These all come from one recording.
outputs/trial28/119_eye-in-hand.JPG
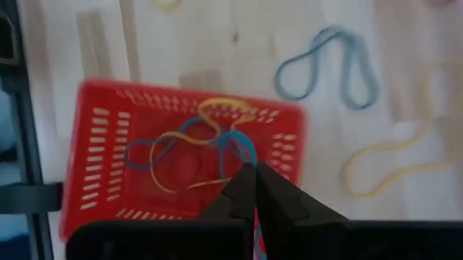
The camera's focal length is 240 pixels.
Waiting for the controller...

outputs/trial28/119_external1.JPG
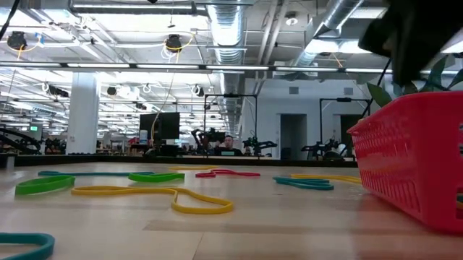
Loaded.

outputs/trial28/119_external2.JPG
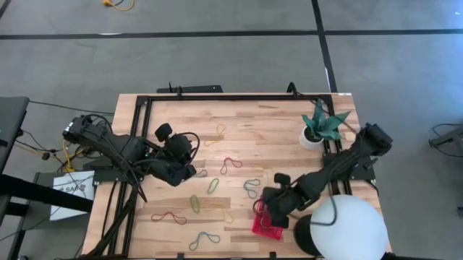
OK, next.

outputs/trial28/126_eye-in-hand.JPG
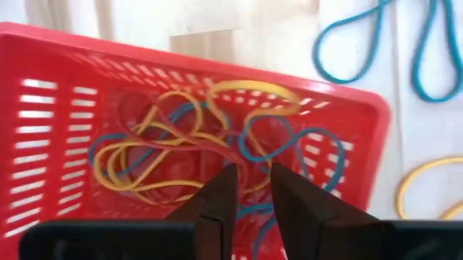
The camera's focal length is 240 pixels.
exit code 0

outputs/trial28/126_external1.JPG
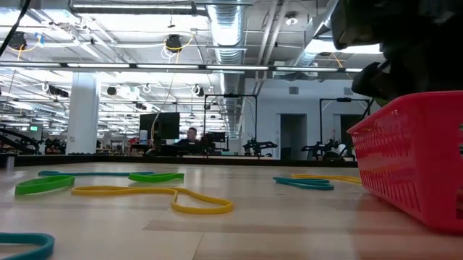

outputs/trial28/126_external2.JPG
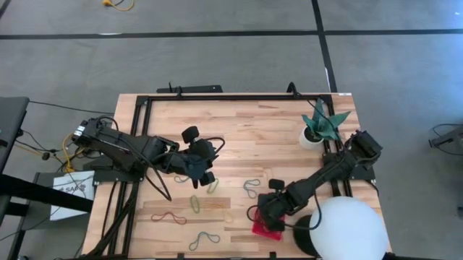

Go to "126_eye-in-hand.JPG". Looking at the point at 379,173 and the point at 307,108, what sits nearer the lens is the point at 307,108.
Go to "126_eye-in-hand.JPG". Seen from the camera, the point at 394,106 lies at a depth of 14.1 centimetres.
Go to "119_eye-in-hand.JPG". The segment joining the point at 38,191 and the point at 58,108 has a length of 7.8 centimetres.
